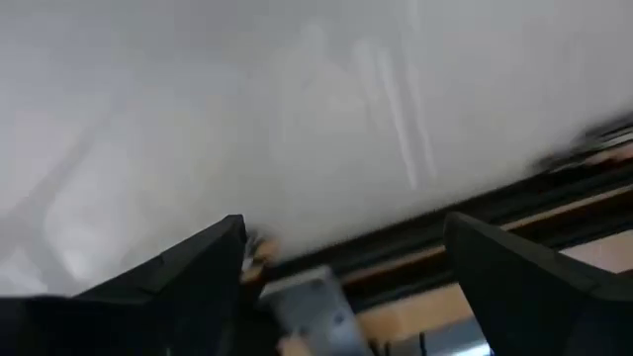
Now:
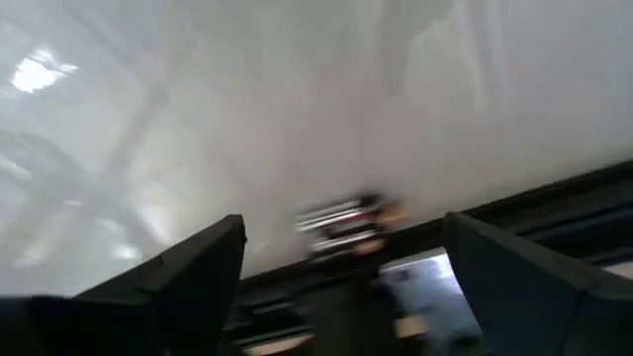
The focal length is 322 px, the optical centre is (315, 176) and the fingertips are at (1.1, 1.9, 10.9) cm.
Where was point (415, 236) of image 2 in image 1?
[298, 263]
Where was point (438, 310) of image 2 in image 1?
[312, 331]
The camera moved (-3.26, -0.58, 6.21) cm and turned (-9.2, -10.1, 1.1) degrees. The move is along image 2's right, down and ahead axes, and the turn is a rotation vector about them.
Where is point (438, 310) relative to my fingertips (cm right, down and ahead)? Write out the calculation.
Match in image 1: (312, 331)
Lens distortion: small
Corrected for the turn = (312, 331) rotated by (9.2, 10.1, -1.1) degrees = (370, 273)
Parallax in x = 370 − 438 = -68 px
Pixels from centre = 370 − 315 = 55 px
Depth = (focal length × move right − pixels from centre × move ahead) / parallax = (322 × (-3.26) − 55 × 6.21) / (-68) = (-1049.72 − 341.55) / (-68) = -1391.27 / (-68) = 20.5 cm
Right of the camera = (x − centre x) × depth / focal length = (438 − 315) × 20.5 / 322 = 7.8 cm
Down from the camera = (y − centre y) × depth / focal length = (310 − 176) × 20.5 / 322 = 8.5 cm
Offset = (right, down, depth) − fingertips = (7.8, 8.5, 20.5) − (1.1, 1.9, 10.9) = (6.7, 6.6, 9.6) cm
Between the fingers? no
